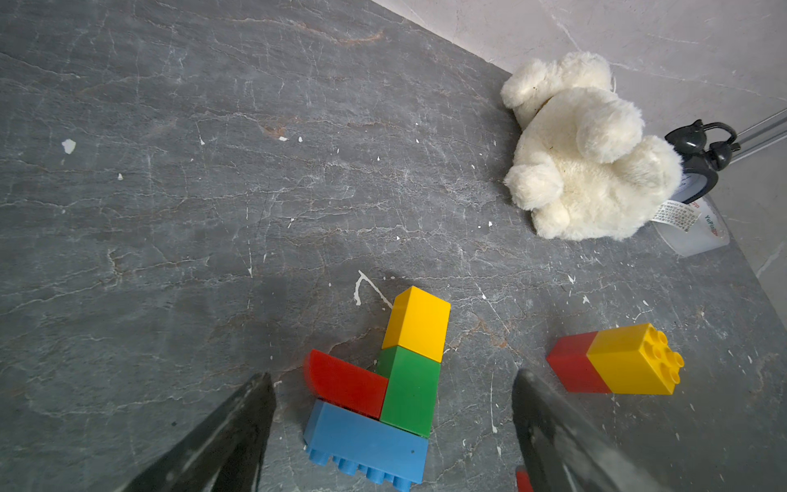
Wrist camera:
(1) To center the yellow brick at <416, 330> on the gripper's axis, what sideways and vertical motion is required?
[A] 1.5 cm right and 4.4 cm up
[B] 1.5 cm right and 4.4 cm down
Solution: B
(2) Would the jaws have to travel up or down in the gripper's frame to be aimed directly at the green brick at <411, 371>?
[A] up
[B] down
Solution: B
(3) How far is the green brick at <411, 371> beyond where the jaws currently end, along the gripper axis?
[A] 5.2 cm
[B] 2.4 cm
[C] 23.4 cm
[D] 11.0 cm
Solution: A
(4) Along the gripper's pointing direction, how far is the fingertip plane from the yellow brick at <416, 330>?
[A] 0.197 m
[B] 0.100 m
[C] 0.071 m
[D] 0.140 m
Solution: C
